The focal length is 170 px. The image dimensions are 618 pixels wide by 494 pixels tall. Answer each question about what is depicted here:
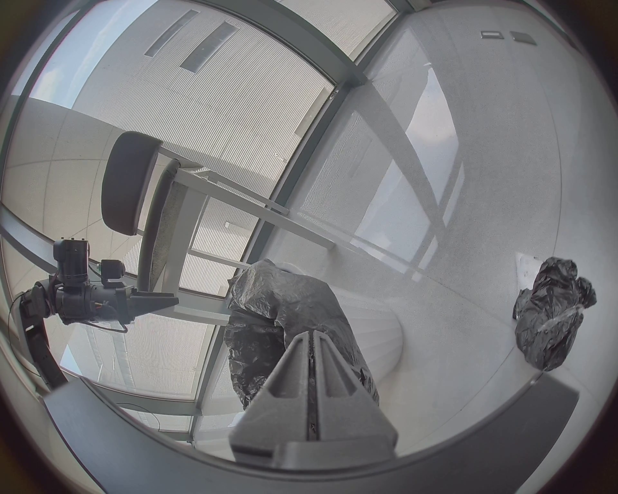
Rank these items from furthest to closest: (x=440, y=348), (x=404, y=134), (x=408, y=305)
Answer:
1. (x=404, y=134)
2. (x=408, y=305)
3. (x=440, y=348)

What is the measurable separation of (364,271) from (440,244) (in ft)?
0.593

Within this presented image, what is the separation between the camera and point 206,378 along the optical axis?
0.947 metres

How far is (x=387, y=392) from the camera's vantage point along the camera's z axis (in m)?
0.246

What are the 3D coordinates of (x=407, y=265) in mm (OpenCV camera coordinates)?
(206, 36, 312)

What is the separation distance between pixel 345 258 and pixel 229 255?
642mm

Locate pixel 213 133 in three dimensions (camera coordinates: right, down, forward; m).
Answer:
(-0.425, -0.512, 0.592)

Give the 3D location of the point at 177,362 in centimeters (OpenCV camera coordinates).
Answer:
(-96.8, 85.2, 86.9)

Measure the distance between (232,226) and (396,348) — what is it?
808 millimetres

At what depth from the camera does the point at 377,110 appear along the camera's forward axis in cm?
51.0

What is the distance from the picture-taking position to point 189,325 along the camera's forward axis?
0.858m

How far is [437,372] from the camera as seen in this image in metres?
0.199

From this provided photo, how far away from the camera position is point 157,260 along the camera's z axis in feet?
0.875

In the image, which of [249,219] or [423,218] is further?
[249,219]

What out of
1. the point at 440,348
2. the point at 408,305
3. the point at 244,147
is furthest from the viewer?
the point at 244,147

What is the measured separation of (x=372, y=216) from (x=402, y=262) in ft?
0.484

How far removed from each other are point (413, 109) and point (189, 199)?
675mm

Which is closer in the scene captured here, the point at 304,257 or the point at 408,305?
the point at 408,305

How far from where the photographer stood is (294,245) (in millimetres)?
653

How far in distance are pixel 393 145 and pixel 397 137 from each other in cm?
3.3

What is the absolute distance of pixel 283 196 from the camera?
0.783 meters

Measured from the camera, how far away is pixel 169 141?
1.672 ft

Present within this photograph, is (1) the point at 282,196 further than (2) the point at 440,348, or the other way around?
(1) the point at 282,196
